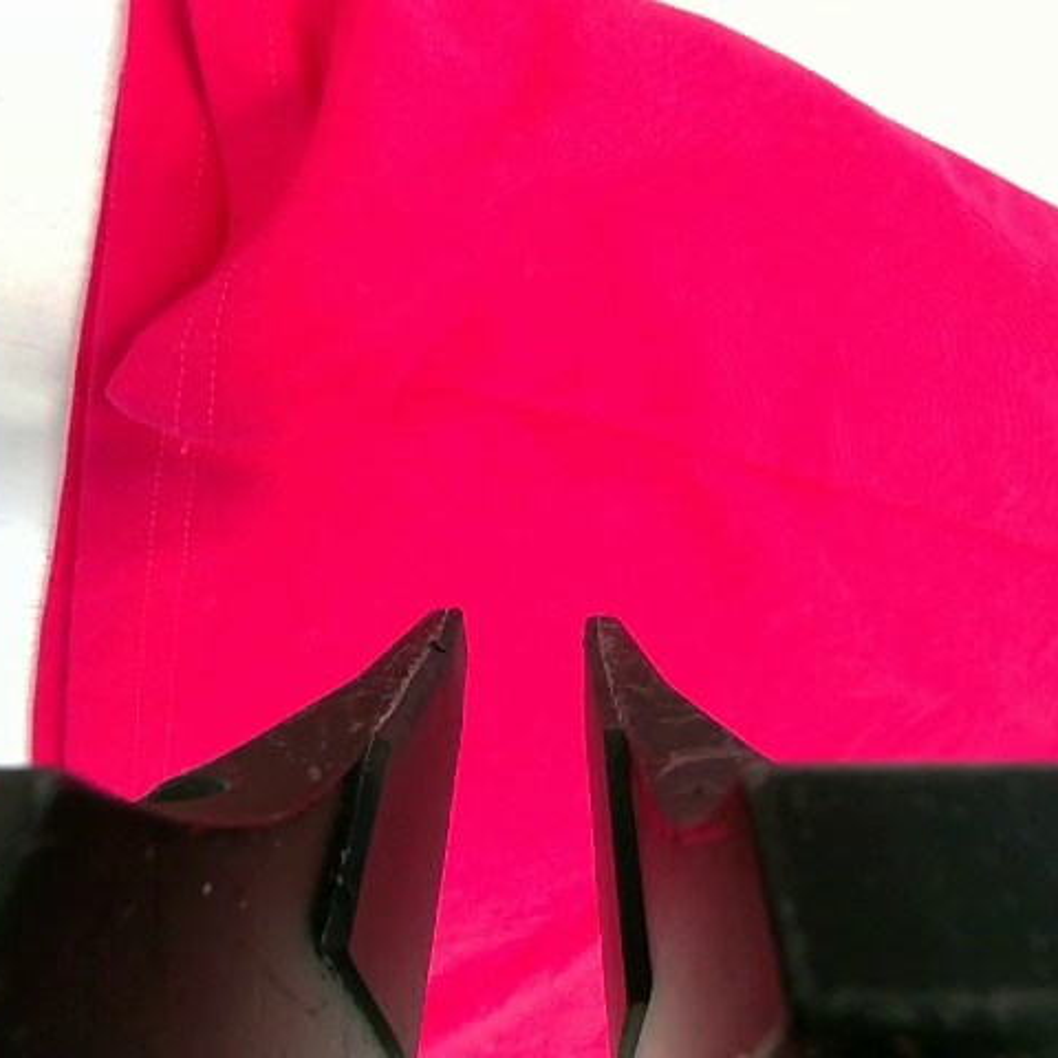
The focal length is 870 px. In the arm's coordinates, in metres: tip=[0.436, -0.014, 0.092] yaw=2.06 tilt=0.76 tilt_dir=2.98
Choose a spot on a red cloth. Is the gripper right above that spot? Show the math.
Red cloth: at (536, 314)
Going straight down, the gripper lands at: (384, 528)
Offset right in the image ≈ 0.037 m
Offset up in the image ≈ 0.049 m
Image right, in the arm's axes = (cos(yaw), sin(yaw)) = (cos(2.06), sin(2.06)) = (-0.470, 0.883)
Image up, in the arm's axes = (-sin(yaw), cos(yaw)) = (-0.883, -0.470)
Move = offset right · image right + offset up · image up = 0.037 · (-0.470, 0.883) + 0.049 · (-0.883, -0.470) = (-0.061, 0.010) m
Target = tip + move = (0.436, -0.014) + (-0.061, 0.010) = (0.375, -0.004) m
Distance to move = √((-0.061)² + 0.010²) = 0.062 m
Lined up (within 0.02 m)? 0.062 ≥ 0.02, so no
